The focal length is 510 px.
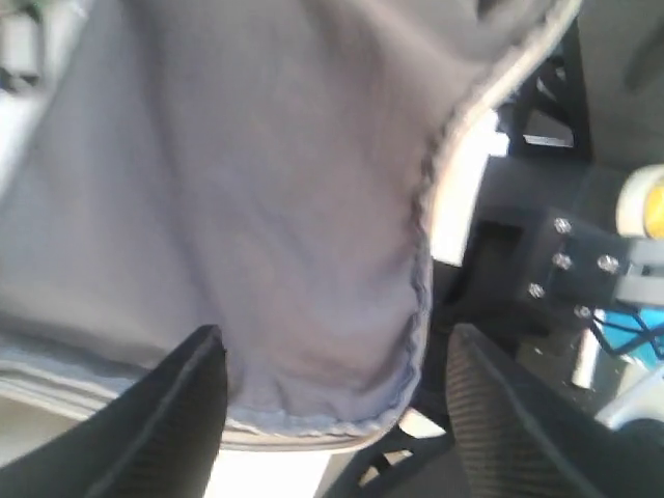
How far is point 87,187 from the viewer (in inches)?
9.22

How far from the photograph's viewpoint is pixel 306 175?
289 mm

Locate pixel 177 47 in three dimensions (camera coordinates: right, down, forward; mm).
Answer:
(-75, -88, 254)

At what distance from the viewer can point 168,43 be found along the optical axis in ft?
0.83

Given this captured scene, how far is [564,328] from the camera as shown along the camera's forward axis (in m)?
0.38

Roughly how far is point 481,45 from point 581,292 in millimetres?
190

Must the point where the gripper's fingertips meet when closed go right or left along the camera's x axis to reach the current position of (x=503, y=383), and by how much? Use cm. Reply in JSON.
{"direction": "right", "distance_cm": 2.8}

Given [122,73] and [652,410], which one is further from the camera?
[652,410]

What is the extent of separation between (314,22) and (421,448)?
1.097ft

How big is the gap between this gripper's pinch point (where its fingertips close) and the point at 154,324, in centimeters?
13.7

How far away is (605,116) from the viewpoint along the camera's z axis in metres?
0.50

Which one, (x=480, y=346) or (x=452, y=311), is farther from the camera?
(x=452, y=311)

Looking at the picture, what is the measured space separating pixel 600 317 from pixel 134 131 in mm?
335

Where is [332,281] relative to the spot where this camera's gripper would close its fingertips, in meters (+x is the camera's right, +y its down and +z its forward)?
(0.000, 0.000, 0.175)

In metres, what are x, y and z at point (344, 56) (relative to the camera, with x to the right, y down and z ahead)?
(0.008, -0.092, 0.279)

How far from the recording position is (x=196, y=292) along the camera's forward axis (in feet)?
0.82

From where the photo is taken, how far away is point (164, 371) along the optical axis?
93 millimetres

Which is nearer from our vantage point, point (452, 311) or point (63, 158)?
point (63, 158)

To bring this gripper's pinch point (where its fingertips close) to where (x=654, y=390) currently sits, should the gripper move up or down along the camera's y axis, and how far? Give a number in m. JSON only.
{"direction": "down", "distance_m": 0.127}

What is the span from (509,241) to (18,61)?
349mm

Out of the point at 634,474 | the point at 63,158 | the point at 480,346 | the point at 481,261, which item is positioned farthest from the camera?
the point at 481,261

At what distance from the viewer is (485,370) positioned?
94 mm

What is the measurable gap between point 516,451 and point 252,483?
27.5 cm

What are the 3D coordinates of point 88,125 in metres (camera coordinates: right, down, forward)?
(-0.113, -0.047, 0.241)

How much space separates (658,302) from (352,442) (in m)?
0.21

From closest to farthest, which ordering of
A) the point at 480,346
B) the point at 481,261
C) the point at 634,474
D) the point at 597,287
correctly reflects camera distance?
1. the point at 634,474
2. the point at 480,346
3. the point at 597,287
4. the point at 481,261

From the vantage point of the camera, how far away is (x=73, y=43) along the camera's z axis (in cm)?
24.8
